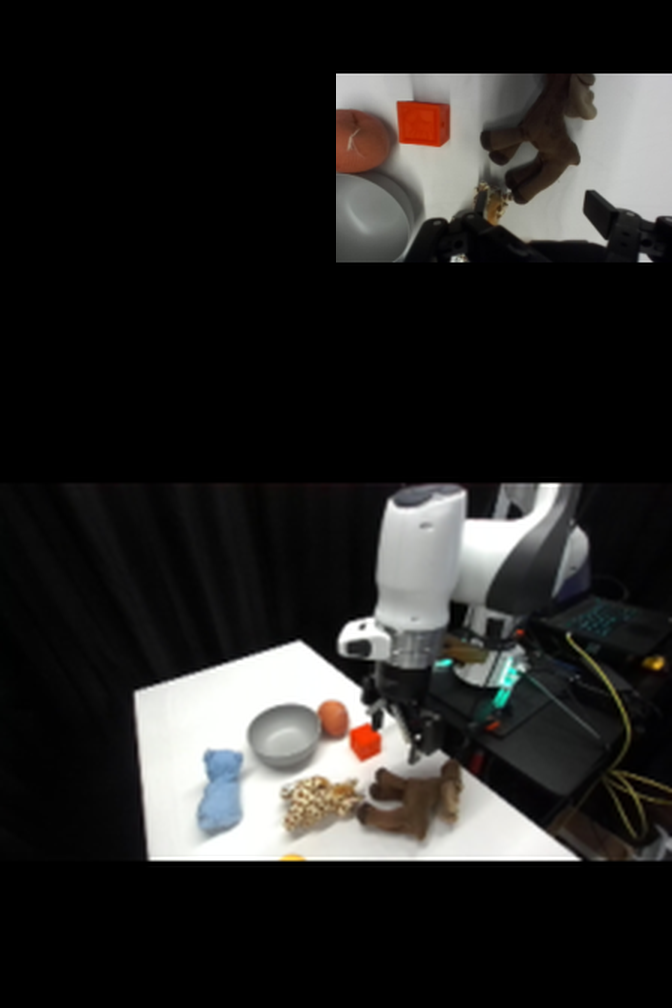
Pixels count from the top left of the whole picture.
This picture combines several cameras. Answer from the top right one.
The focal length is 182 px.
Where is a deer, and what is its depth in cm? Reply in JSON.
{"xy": [542, 138], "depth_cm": 24.6}
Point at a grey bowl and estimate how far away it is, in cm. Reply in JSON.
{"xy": [370, 214], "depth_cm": 32.9}
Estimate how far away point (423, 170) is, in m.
0.310
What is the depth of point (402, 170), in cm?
30.9
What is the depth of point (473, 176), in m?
0.316
